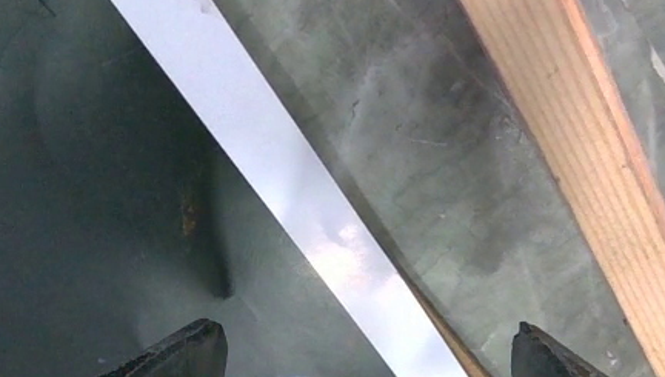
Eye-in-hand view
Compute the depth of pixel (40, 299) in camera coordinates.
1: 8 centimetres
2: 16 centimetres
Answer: 2
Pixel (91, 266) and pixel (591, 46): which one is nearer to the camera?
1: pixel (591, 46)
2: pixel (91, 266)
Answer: 1
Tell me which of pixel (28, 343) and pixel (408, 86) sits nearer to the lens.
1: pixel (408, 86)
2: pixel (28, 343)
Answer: 1
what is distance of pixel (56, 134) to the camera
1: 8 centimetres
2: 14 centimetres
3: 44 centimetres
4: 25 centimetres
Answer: 2
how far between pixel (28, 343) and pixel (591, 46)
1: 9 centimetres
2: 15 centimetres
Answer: 2
